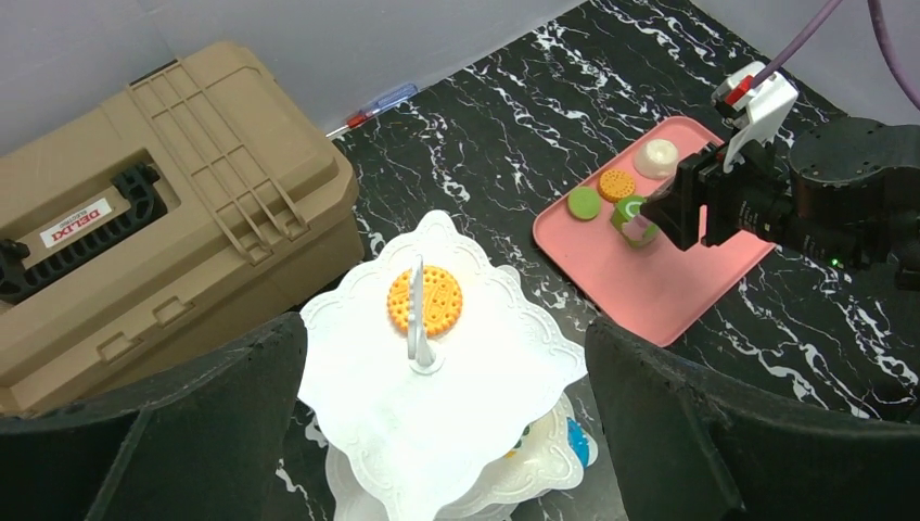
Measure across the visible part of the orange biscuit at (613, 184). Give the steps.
True span ≈ 5.0 cm
Endpoints: (599, 192), (631, 176)
Span in pixels = √((631 - 599)² + (192 - 176)²) = 36 px
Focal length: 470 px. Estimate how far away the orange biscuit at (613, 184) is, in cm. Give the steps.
Distance = focal length · true span / span in pixels = 470 · 5.0 / 36 = 65.3 cm
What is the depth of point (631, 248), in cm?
59.5
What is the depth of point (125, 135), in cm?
42.1
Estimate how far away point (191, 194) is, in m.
0.392
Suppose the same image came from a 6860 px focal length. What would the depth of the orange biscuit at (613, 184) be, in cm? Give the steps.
Distance = focal length · true span / span in pixels = 6860 · 5.0 / 36 = 952.8 cm
